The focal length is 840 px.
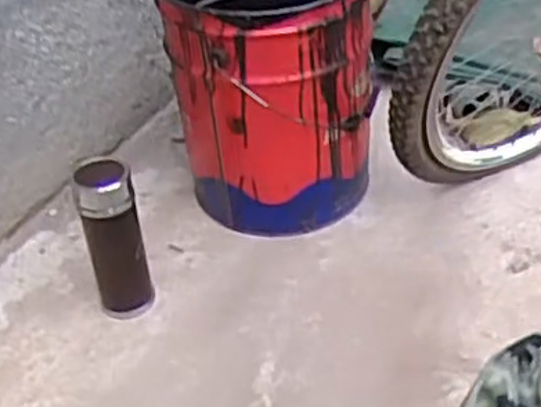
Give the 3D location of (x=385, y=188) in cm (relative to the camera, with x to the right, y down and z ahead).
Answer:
(17.9, -2.3, 130.3)

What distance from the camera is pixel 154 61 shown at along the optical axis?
54.94 inches

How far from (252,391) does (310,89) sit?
38.0 cm

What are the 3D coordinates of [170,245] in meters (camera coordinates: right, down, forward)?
(-0.142, 0.060, 1.213)

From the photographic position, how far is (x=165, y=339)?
1081 mm

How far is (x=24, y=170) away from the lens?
3.976 ft

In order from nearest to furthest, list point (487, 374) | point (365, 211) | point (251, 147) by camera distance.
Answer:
point (487, 374) < point (251, 147) < point (365, 211)

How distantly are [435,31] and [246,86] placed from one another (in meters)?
0.25

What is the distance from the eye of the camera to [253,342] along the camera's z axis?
3.505 feet

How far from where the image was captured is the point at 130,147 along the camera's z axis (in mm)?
1385

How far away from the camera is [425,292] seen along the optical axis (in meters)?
1.13

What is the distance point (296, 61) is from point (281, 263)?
1.017ft

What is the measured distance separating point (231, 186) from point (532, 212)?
45.8cm

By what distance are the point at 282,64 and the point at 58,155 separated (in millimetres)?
427

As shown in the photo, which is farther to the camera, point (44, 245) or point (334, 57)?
point (44, 245)

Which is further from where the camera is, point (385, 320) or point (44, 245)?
point (44, 245)

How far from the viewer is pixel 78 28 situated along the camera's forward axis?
48.44 inches

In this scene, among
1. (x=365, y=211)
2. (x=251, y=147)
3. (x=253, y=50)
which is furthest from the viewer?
(x=365, y=211)

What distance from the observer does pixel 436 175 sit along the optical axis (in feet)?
3.82

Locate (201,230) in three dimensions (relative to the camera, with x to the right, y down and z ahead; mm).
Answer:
(-101, 39, 1236)

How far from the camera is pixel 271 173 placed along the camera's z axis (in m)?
1.16

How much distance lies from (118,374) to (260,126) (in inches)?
14.00
